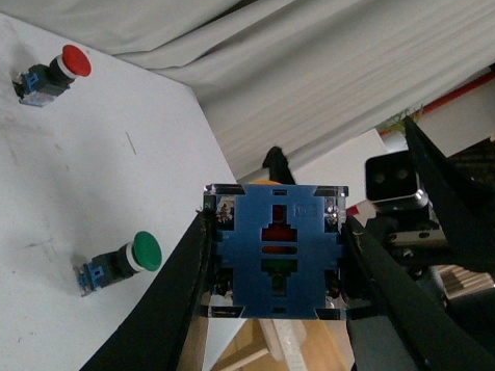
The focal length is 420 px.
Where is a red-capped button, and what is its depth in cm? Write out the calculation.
Location: (74, 58)
Edge pixels: (63, 49), (89, 74)
Size in pixels = sqrt((89 - 63)**2 + (74 - 49)**2) = 36 px
True size ~ 3.7 cm
Depth = focal length * true size / size in pixels = 420 * 3.7 / 36 = 43.2 cm
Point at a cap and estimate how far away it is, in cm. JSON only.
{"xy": [146, 246], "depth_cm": 38.8}
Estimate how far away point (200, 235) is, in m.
0.088
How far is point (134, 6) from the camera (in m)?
0.568
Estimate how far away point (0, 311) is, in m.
0.309
